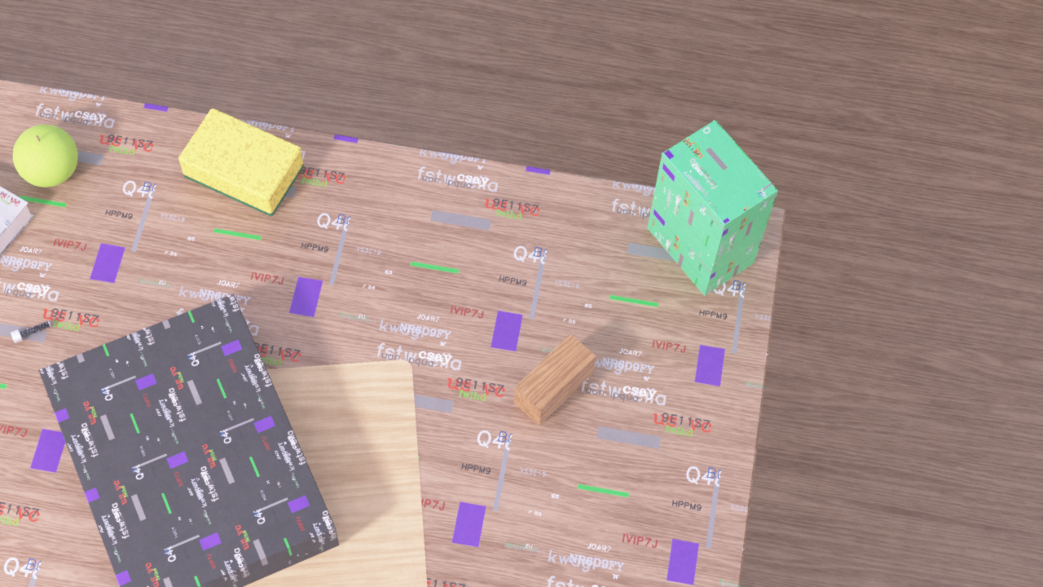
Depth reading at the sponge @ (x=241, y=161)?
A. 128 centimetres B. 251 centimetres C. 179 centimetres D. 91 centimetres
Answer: C
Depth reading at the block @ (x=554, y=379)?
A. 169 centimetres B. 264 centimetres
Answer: A
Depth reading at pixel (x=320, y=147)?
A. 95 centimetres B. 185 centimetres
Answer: B
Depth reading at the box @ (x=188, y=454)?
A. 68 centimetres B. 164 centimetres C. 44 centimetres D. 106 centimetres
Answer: B
